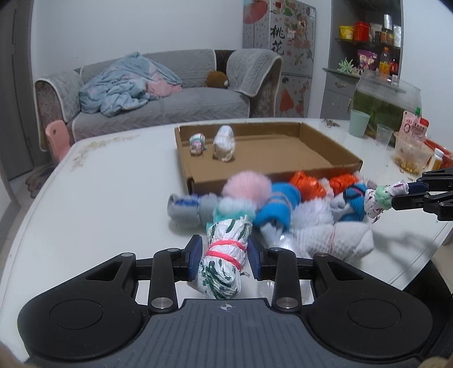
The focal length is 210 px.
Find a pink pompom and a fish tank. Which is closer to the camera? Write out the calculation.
Pink pompom: pixel (252, 185), depth ~ 25.5 cm
Fish tank: pixel (384, 100), depth ~ 53.1 cm
Comparison: 25.5 < 53.1
Closer: pink pompom
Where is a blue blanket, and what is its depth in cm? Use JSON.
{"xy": [118, 88], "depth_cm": 109.4}
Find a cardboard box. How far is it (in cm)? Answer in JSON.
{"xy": [277, 150], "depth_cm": 45.6}
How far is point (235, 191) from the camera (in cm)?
25.2
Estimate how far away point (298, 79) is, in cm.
153.9
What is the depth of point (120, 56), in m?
1.330
